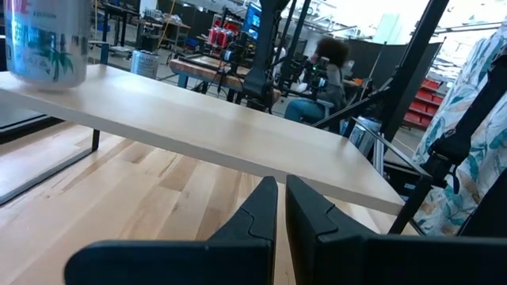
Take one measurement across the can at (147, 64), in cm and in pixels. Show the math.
Physical span: about 5.5 cm
Edge pixels: (132, 61), (157, 66)
Span in pixels = sqrt((157 - 132)^2 + (66 - 61)^2) = 25 px
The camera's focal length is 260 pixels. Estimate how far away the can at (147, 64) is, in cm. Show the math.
Distance = focal length * physical span / span in pixels = 260 * 5.5 / 25 = 57.2 cm
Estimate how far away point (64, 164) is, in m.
0.385
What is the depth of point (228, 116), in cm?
33.5
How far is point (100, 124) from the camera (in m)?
0.216
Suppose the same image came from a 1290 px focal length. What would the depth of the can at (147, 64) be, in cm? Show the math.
Distance = focal length * physical span / span in pixels = 1290 * 5.5 / 25 = 283.8 cm
